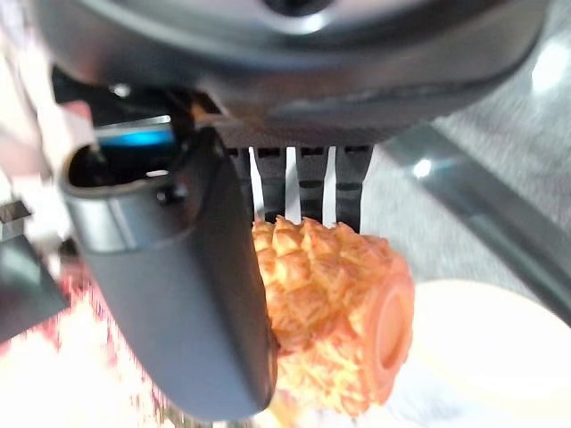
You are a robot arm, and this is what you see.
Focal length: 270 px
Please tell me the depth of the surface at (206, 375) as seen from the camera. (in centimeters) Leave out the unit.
6.4

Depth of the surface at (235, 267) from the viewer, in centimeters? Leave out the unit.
5.6

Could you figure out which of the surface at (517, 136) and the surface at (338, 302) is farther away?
surface at (517, 136)

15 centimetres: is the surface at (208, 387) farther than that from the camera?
no

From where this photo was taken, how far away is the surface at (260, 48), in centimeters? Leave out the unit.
3.9

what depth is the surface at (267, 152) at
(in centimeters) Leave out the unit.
12.6

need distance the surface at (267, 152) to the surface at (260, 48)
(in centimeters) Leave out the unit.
8.7

